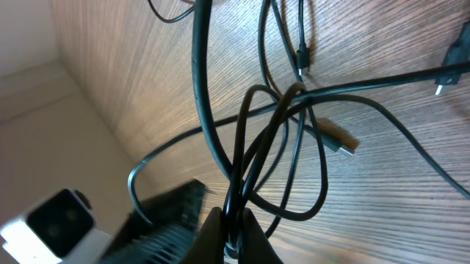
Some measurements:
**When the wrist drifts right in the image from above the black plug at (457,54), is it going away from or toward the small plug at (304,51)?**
Away from

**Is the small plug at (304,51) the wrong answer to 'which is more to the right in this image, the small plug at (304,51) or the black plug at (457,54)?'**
Yes

